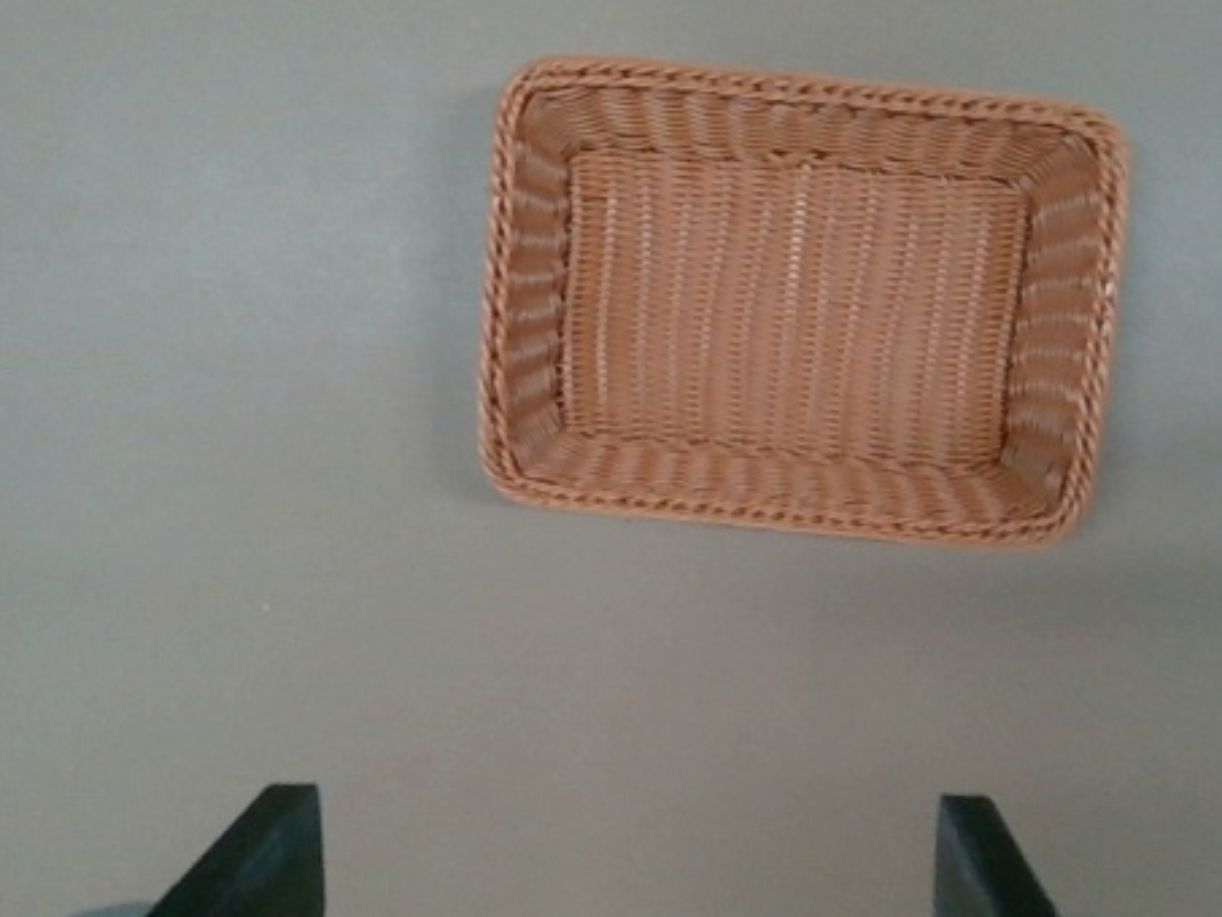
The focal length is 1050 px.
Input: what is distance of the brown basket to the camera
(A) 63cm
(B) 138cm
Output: A
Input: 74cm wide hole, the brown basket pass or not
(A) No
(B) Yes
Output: B
